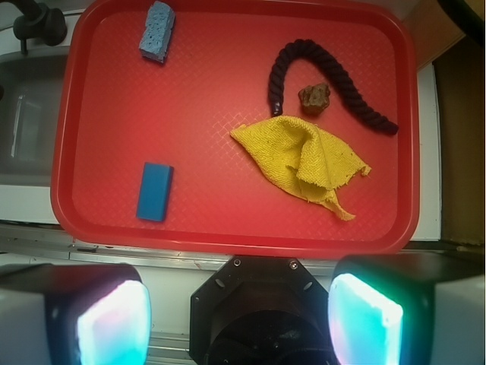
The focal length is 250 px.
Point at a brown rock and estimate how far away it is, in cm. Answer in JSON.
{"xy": [314, 97], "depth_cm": 26.6}
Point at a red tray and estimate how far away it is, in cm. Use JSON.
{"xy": [228, 239], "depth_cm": 27.2}
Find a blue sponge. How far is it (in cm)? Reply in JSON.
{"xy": [157, 31], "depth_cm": 27.5}
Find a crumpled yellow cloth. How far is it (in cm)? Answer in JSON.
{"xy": [304, 162], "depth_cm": 25.6}
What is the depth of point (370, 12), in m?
0.283
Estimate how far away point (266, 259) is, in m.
0.261
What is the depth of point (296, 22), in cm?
29.5
